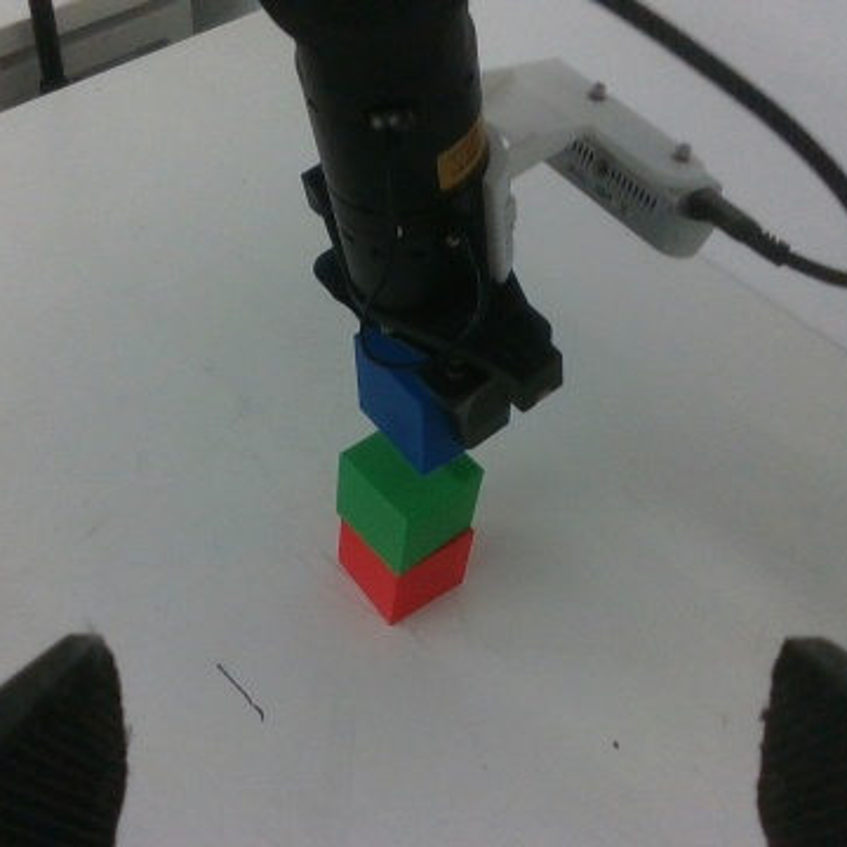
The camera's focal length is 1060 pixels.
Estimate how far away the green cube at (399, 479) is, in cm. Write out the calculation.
Physical span ≈ 6.5 cm
Endpoints: (364, 441), (453, 538)
Span in pixels = √((453 - 364)² + (538 - 441)²) = 132 px
Distance from the camera = focal length · physical span / span in pixels = 1060 · 6.5 / 132 = 52.2 cm
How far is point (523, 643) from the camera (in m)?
0.558
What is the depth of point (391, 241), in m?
0.332
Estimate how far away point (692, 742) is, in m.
0.535
